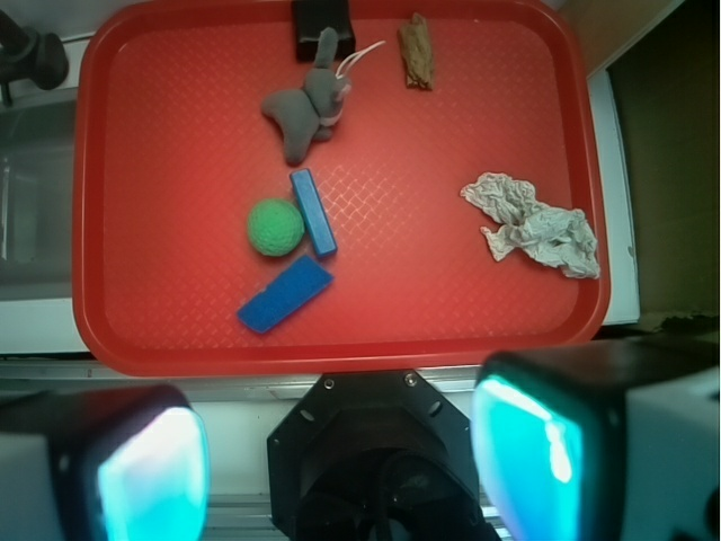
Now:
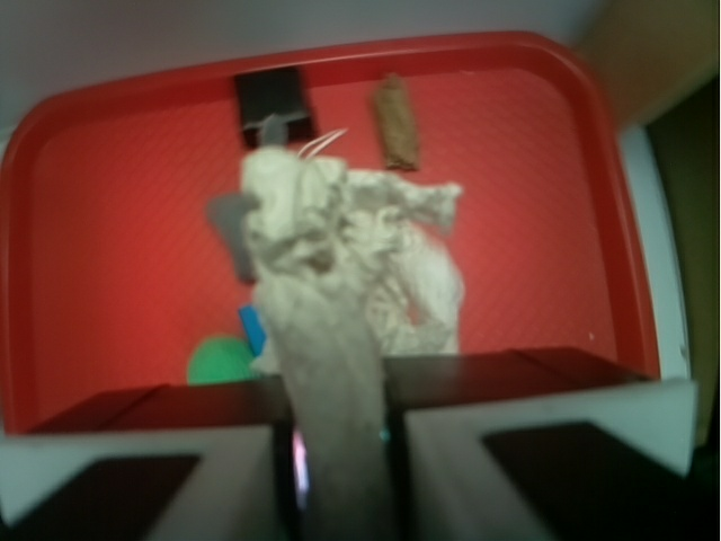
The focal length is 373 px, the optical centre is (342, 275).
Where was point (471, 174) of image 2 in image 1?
[472, 97]
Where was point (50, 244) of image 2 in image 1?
[127, 124]
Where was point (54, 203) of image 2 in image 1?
[133, 92]
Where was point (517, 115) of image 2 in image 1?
[510, 56]
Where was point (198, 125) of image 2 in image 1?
[258, 40]
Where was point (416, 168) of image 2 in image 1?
[430, 88]
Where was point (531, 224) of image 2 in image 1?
[515, 139]
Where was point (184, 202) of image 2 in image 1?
[243, 99]
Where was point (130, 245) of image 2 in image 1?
[197, 129]
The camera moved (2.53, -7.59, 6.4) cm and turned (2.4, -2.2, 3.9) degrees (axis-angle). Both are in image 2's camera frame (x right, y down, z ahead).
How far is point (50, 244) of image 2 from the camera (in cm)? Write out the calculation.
Same point in image 1: (127, 124)
Lens distortion: too large to triangulate
Depth ≈ 23.4 cm
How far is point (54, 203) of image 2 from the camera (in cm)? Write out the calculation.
Same point in image 1: (133, 92)
Lens distortion: too large to triangulate
Depth ≈ 23.7 cm
